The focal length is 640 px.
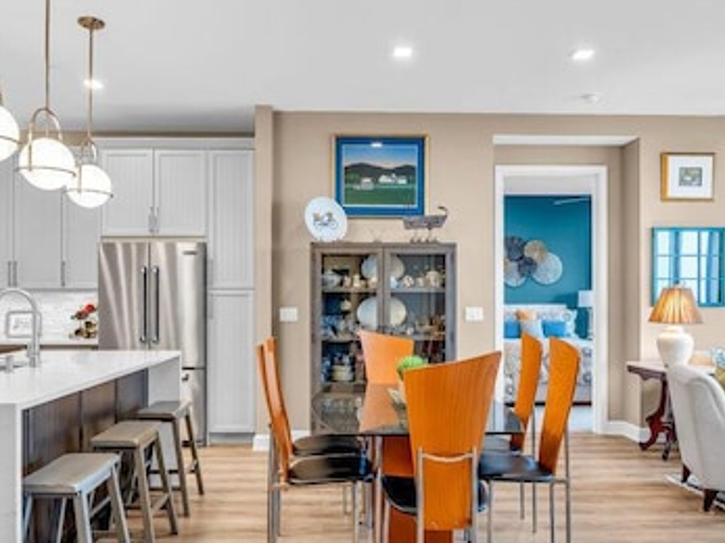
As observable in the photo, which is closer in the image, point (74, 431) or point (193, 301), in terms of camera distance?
point (74, 431)

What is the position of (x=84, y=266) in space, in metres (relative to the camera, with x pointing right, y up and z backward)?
(-2.31, 0.04, -5.25)

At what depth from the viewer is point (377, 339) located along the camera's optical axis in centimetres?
395

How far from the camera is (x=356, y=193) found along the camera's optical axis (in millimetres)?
5131

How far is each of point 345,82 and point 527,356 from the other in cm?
237

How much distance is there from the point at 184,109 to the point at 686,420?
161 inches

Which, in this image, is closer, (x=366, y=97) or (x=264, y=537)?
(x=264, y=537)

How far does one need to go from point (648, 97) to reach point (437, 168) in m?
1.60

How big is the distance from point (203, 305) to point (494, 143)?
2713 millimetres

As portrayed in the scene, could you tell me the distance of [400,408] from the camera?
259cm

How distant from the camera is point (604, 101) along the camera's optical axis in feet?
16.0

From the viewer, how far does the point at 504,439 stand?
3.37 m

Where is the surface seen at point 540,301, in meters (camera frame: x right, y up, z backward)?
(2.41, -0.43, -8.81)

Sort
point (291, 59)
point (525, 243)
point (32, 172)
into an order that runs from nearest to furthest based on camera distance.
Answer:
point (32, 172), point (291, 59), point (525, 243)

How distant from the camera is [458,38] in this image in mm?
3711

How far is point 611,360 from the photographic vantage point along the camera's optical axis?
17.8 feet

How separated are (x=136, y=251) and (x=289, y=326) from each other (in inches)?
51.7

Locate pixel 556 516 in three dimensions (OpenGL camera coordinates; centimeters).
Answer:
(104, -132, -339)

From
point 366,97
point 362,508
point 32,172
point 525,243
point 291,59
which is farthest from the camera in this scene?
point 525,243

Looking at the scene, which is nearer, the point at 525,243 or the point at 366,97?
the point at 366,97

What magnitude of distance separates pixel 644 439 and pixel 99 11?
4.78m

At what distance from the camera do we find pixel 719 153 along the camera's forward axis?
5.27 m

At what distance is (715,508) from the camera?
3.56 m
